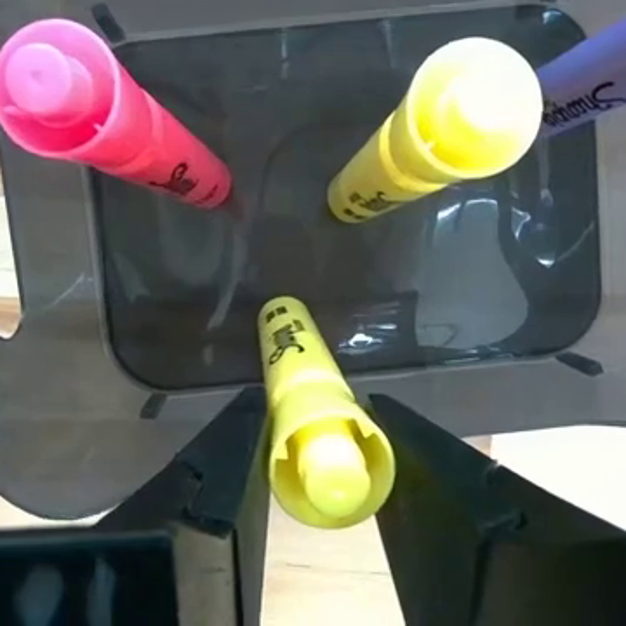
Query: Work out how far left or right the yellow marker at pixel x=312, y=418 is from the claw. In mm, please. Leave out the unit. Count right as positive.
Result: -4
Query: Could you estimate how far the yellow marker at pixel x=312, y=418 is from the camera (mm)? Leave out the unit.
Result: 86
